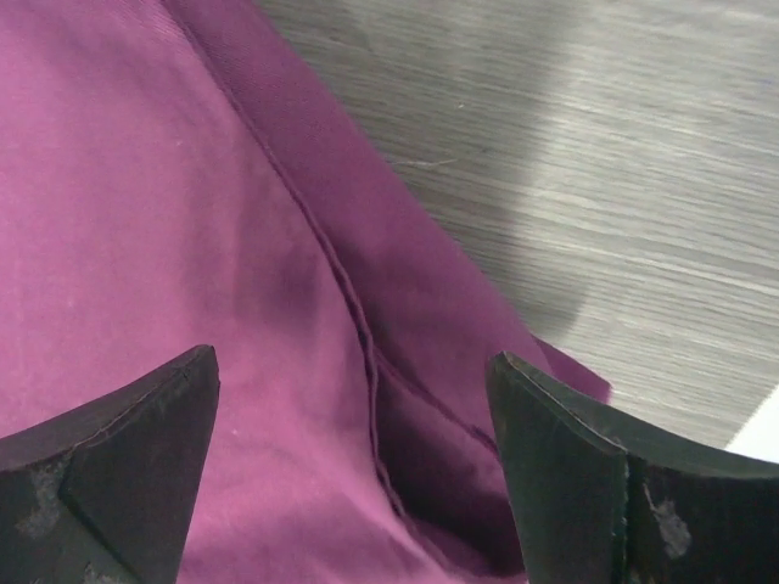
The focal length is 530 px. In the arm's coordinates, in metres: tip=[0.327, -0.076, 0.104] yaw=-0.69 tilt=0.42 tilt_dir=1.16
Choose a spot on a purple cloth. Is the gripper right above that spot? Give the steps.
Purple cloth: pixel (129, 200)
Spot straight below the gripper: (372, 274)
Offset right in the image ≈ -0.102 m
Offset up in the image ≈ 0.023 m
Image right, in the arm's axes = (cos(yaw), sin(yaw)) = (cos(-0.69), sin(-0.69)) = (0.771, -0.637)
Image up, in the arm's axes = (-sin(yaw), cos(yaw)) = (0.637, 0.771)
Move = offset right * image right + offset up * image up = -0.102 * (0.771, -0.637) + 0.023 * (0.637, 0.771) = (-0.064, 0.083) m
Goal = tip + move = (0.327, -0.076) + (-0.064, 0.083) = (0.263, 0.007) m
Distance to move = sqrt((-0.064)^2 + 0.083^2) = 0.105 m
Lined up (within 0.02 m)? 0.105 >= 0.02, so no
